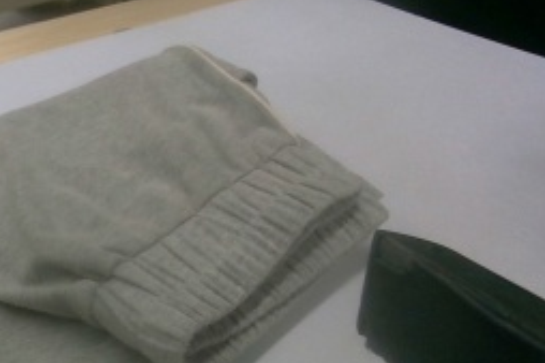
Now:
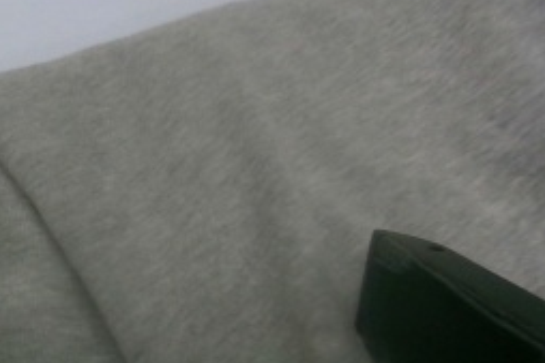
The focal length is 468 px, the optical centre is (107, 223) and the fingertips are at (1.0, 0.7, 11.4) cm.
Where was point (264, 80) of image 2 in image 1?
[21, 141]
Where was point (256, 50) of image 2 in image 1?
[17, 129]
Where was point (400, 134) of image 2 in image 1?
[87, 152]
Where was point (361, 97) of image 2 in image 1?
[70, 140]
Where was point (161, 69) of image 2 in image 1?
out of view
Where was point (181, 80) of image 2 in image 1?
out of view
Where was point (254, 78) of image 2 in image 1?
[14, 140]
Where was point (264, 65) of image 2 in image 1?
[21, 135]
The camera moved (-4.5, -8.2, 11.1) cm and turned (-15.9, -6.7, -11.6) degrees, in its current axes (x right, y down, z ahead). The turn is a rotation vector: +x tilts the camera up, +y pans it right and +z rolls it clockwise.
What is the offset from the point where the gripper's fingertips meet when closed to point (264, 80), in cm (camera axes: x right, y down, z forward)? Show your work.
Same point in image 1: (21, 141)
Lens distortion: small
Corrected for the turn = (21, 141) rotated by (15.9, 6.7, 11.6) degrees = (105, -13)
Disparity in x = 105 - 264 = -159 px
Pixels from centre = 105 - 107 = -2 px
Depth = (focal length * move right - pixels from centre * move ahead) / disparity = (468 * (-4.5) - (-2) * 11.1) / (-159) = (-2106 - (-22.2)) / (-159) = -2083.8 / (-159) = 13.1 cm
Right of the camera = (x - centre x) * depth / focal length = (264 - 107) * 13.1 / 468 = 4.4 cm
Down from the camera = (y - centre y) * depth / focal length = (80 - 223) * 13.1 / 468 = -4.0 cm
From the fingertips = (right, down, depth) - fingertips = (4.4, -4.0, 13.1) - (1.0, 0.7, 11.4) = (3.4, -4.7, 1.7) cm
Between the fingers? no
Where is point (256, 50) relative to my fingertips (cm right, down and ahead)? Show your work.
Same point in image 1: (17, 129)
Lens distortion: small
Corrected for the turn = (17, 129) rotated by (15.9, 6.7, 11.6) degrees = (103, -28)
Disparity in x = 103 - 256 = -153 px
Pixels from centre = 103 - 107 = -4 px
Depth = (focal length * move right - pixels from centre * move ahead) / disparity = (468 * (-4.5) - (-4) * 11.1) / (-153) = (-2106 - (-44.4)) / (-153) = -2061.6 / (-153) = 13.5 cm
Right of the camera = (x - centre x) * depth / focal length = (256 - 107) * 13.5 / 468 = 4.3 cm
Down from the camera = (y - centre y) * depth / focal length = (50 - 223) * 13.5 / 468 = -5.0 cm
From the fingertips = (right, down, depth) - fingertips = (4.3, -5.0, 13.5) - (1.0, 0.7, 11.4) = (3.3, -5.7, 2.1) cm
Between the fingers? no
